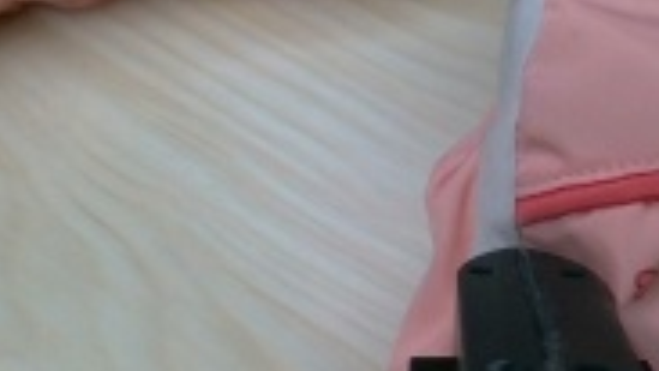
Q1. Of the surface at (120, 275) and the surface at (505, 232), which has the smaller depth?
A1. It's the surface at (505, 232).

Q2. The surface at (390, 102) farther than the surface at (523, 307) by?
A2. Looks like 7.6 centimetres.

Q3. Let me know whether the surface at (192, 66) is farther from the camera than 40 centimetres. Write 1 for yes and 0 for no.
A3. 0

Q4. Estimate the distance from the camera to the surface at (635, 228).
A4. I'd estimate 10.0 centimetres.

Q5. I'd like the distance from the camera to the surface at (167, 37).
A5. About 18.5 centimetres from the camera.

